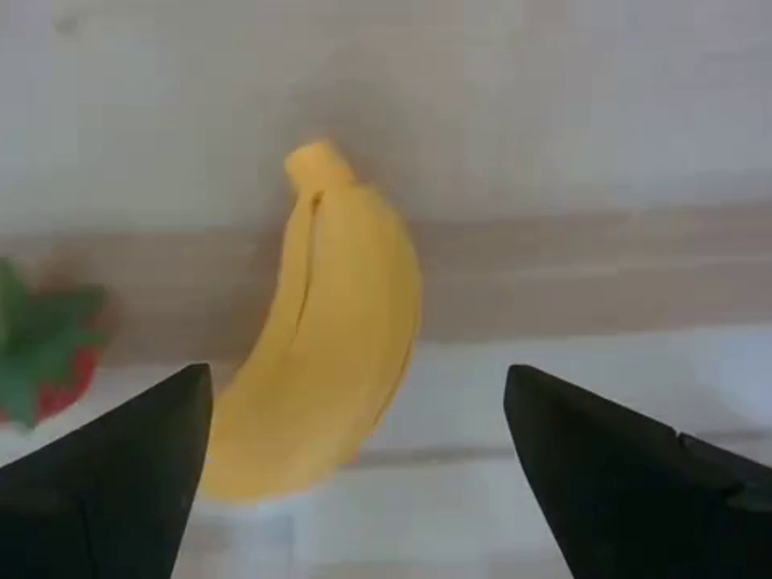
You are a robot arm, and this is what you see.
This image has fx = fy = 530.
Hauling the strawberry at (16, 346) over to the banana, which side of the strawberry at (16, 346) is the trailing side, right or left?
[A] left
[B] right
A
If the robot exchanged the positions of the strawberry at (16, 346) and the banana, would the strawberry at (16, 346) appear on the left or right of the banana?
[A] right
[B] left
A
